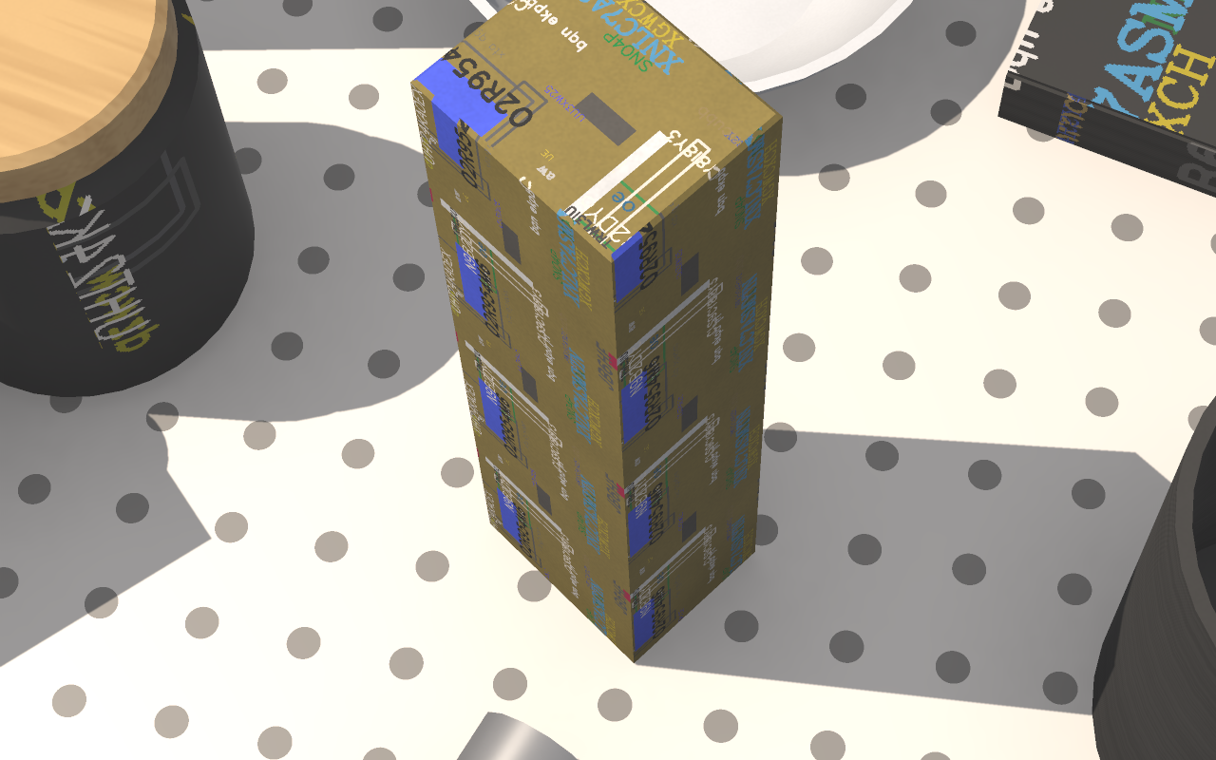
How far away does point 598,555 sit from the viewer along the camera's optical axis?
1.645ft

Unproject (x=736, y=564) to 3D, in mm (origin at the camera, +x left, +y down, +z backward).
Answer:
(-28, 41, -546)

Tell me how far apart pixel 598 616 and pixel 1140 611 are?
0.393ft

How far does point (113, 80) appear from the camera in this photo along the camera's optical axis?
1.611 ft

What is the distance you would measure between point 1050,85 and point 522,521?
0.540 feet

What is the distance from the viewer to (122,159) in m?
0.502

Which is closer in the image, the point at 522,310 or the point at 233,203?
the point at 522,310

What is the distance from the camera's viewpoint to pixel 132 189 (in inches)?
19.89

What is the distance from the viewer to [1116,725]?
19.97 inches

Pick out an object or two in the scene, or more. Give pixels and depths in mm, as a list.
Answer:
- box (608,296): 391 mm

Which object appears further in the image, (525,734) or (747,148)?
(525,734)

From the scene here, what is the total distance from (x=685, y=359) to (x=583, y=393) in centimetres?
1.9

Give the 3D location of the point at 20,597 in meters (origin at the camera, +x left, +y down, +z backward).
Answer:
(0.130, 0.048, -0.551)

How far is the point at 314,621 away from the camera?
547 mm

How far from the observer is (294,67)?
0.611 meters

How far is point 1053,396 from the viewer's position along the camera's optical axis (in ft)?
1.856

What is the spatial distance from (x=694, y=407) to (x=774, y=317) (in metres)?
0.127

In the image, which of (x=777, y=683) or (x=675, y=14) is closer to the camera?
(x=777, y=683)
